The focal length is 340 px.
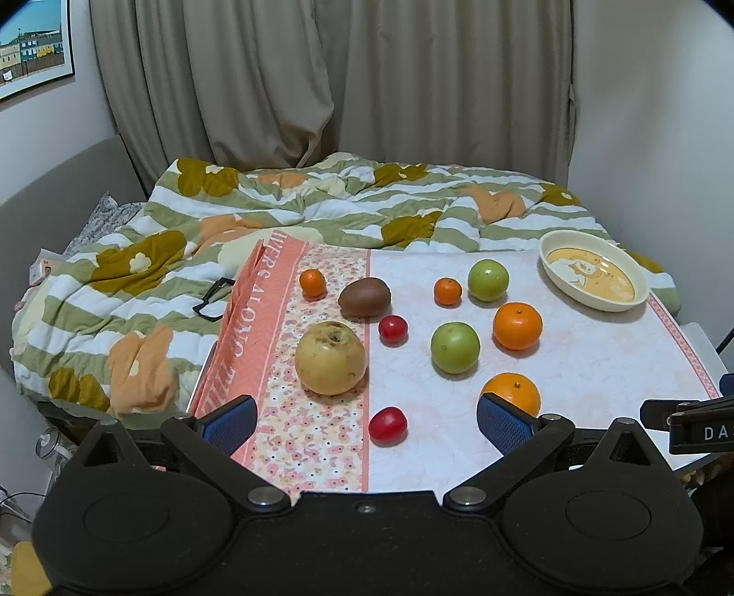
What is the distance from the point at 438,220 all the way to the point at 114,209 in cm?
129.2

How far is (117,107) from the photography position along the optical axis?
3.456 feet

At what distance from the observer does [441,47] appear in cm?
108.2

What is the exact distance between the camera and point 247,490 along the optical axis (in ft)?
0.20

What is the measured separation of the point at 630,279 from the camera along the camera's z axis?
0.45 metres

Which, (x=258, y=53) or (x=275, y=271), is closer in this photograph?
(x=275, y=271)

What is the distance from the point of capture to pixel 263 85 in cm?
112.3

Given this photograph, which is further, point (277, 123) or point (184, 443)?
point (277, 123)

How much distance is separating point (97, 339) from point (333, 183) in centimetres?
93.2

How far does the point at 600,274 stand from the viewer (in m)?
0.47

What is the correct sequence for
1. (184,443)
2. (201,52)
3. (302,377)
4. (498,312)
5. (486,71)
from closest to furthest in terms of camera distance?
(184,443) < (302,377) < (498,312) < (201,52) < (486,71)

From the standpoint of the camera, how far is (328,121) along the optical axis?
49.45 inches

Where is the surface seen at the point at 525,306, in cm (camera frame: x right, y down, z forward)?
(18.0, -1.6, 36.1)

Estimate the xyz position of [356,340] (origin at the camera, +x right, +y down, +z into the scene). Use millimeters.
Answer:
(-11, 20, 330)

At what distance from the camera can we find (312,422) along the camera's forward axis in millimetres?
318

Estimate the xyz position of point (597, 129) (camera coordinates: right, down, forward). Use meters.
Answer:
(0.938, -0.777, 0.996)

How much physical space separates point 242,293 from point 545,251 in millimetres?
464

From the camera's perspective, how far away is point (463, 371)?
1.124 feet

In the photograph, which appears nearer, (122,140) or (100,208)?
(100,208)

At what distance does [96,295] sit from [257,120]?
3.199 feet

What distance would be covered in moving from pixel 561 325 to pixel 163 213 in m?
1.18

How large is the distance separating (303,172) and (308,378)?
117.9 centimetres

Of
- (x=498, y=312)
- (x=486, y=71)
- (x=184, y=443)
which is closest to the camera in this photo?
(x=184, y=443)
